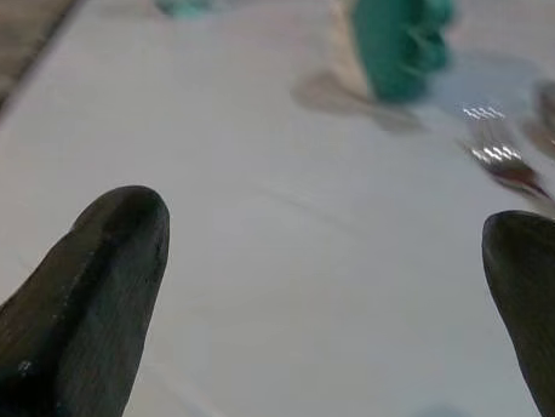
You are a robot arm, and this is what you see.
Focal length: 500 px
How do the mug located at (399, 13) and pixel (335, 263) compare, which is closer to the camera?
pixel (335, 263)
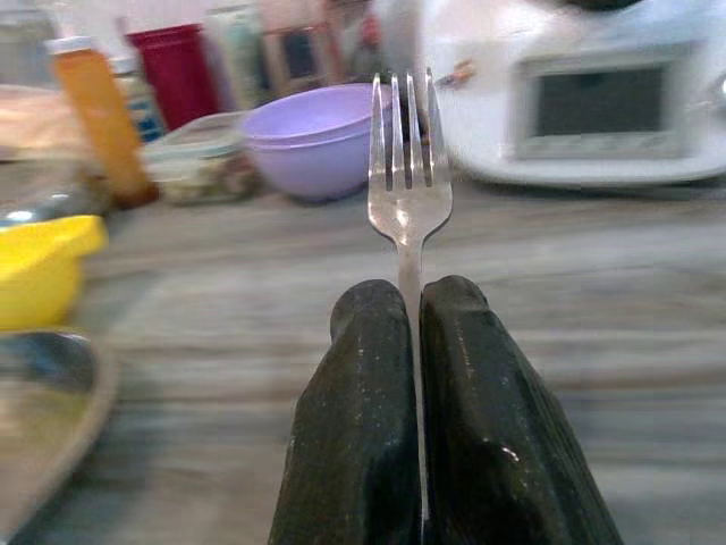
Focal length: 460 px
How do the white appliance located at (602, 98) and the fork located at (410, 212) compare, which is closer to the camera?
fork
